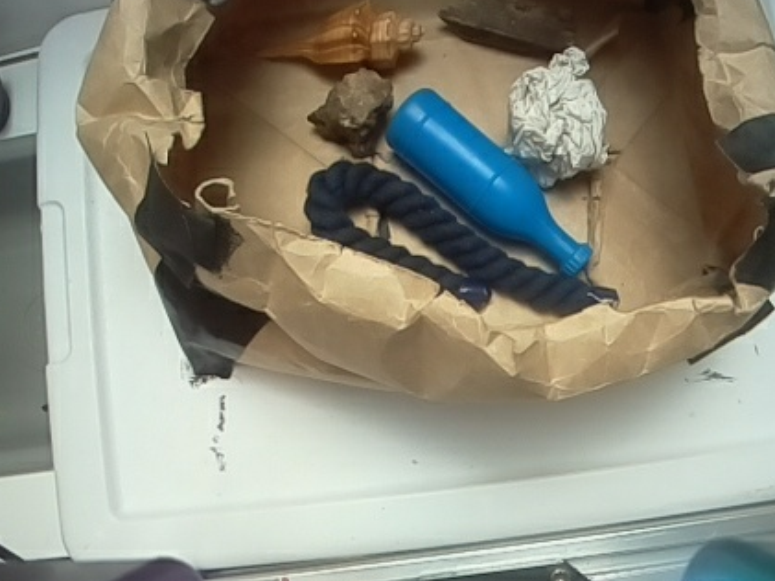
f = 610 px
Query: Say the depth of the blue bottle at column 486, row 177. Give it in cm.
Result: 27.7
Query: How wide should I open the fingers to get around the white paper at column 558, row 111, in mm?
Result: 43
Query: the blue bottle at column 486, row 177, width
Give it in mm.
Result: 32
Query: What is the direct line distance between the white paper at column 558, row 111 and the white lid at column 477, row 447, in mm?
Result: 159
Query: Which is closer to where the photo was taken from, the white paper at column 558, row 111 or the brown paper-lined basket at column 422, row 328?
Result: brown paper-lined basket
